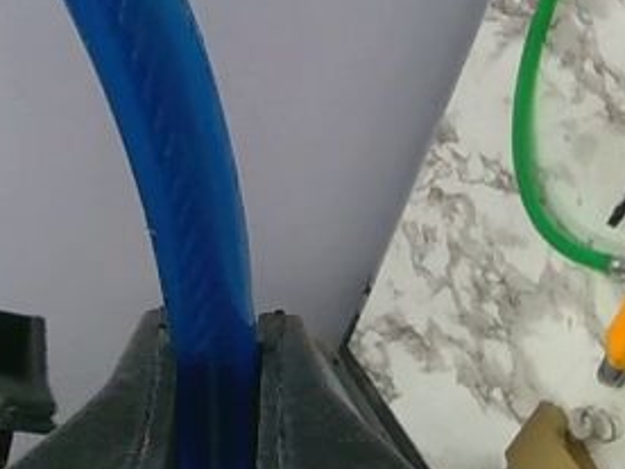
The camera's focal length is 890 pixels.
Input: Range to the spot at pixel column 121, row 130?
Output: around 10.1 centimetres
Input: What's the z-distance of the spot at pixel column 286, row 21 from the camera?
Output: around 78.8 centimetres
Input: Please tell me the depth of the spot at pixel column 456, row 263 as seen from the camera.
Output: around 73.6 centimetres
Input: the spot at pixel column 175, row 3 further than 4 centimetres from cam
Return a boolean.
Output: true
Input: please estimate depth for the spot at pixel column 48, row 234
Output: around 79.3 centimetres
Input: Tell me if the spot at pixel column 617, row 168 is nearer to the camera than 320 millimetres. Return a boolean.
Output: false
